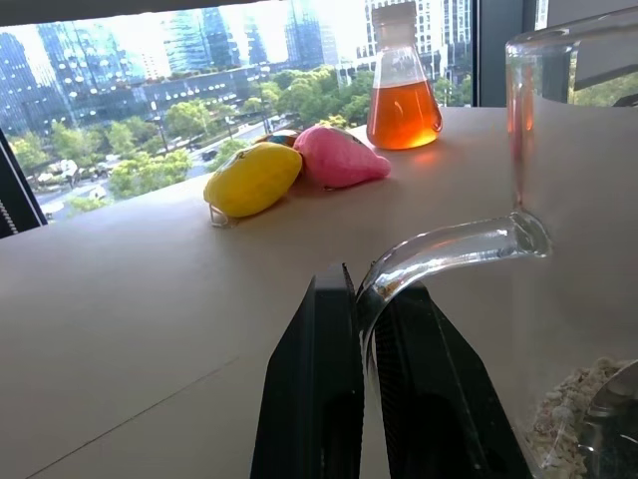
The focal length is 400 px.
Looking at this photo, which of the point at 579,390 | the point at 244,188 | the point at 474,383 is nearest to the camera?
the point at 474,383

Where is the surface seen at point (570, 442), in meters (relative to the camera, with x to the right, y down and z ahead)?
(0.078, 0.065, 0.123)

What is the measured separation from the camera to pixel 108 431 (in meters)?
0.163

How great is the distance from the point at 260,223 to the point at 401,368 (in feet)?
0.963

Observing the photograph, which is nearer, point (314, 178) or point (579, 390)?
point (579, 390)

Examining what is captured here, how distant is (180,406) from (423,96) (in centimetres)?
40.8

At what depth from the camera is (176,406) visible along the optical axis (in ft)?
0.549

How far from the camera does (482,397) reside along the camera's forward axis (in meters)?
0.061

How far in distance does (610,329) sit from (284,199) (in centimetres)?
29.9

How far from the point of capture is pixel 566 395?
0.440 feet

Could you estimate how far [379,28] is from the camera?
449 millimetres

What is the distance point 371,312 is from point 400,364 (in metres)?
0.015

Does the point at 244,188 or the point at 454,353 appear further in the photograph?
the point at 244,188

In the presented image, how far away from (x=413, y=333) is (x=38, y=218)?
2.307 ft

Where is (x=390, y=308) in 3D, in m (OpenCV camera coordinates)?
(0.013, 0.014, 0.075)

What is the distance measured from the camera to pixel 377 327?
0.081 meters

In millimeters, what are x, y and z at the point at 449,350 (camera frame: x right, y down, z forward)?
(22, 20, 67)

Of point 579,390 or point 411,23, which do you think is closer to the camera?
point 579,390

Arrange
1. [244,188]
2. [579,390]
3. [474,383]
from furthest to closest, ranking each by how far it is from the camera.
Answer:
[244,188] → [579,390] → [474,383]

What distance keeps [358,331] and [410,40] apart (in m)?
0.453

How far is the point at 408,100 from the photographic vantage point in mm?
453

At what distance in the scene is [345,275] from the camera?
8.3 cm

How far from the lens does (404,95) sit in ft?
1.489
